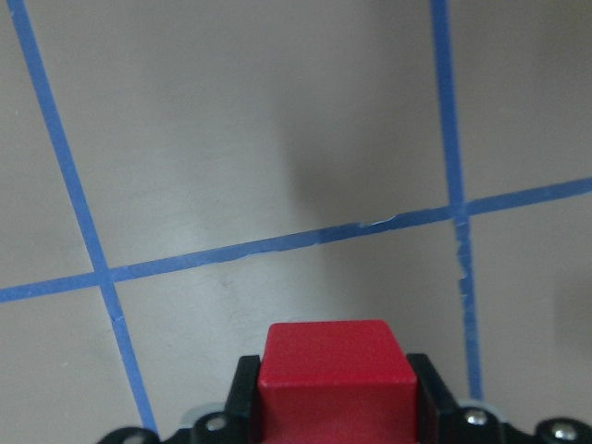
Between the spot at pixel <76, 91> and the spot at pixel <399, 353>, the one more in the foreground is the spot at pixel <399, 353>.
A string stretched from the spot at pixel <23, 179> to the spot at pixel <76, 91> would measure sixty-eight millimetres.
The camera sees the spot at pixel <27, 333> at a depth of three hundred two millimetres.
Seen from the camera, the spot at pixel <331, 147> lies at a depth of two hundred sixty-six millimetres.
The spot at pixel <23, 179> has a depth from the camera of two hundred seventy-five millimetres.
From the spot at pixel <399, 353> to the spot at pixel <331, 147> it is one hundred fifty-two millimetres.
